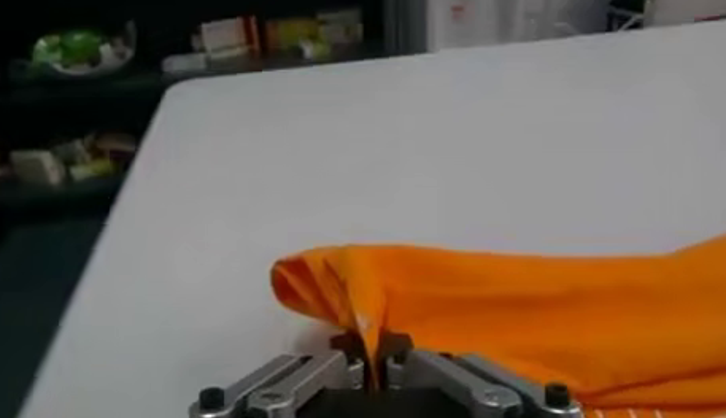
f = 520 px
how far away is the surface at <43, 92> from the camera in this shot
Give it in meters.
1.527 m

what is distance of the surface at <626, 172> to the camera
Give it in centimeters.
38.2 cm

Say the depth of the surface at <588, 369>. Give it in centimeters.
25.7 cm

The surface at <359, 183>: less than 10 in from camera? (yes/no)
no

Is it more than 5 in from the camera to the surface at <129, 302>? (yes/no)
yes

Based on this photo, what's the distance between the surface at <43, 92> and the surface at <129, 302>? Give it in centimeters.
153.0 cm

